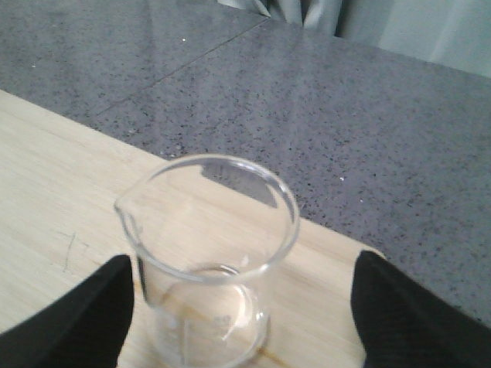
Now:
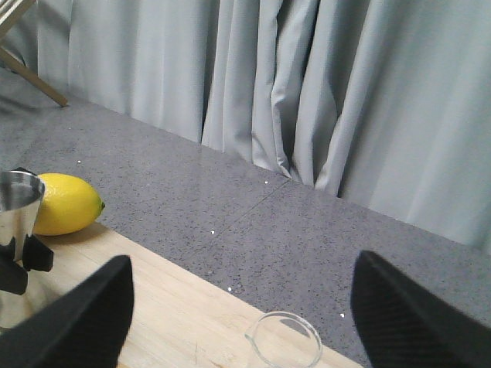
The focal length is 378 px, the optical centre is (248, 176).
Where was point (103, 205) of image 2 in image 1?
out of view
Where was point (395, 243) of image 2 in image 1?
[417, 85]
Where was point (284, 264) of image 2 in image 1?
[253, 116]
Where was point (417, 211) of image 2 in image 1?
[449, 42]
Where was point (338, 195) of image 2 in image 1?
[336, 35]
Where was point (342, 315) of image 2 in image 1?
[341, 178]
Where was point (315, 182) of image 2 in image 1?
[303, 19]
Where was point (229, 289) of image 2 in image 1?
[161, 152]
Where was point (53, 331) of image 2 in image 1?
on the gripper
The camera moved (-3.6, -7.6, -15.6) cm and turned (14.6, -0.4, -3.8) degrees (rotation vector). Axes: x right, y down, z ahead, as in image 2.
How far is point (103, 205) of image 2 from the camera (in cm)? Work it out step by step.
Same point in image 1: out of view, so can't triangulate
Estimated depth ~ 41.6 cm
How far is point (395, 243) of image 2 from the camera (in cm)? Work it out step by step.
Same point in image 1: (417, 85)
Lens distortion: small
Without the rotation = (417, 85) rotated by (-14.6, 0.4, 3.8) degrees = (418, 194)
Shift in y = 194 - 243 = -49 px
Pixels from centre = 194 - 176 = 18 px
Depth = (focal length * move down - pixels from centre * move ahead) / shift = (378 * (-7.6) - 18 * (-15.6)) / (-49) = (-2872.8 - (-280.8)) / (-49) = -2592 / (-49) = 52.9 cm
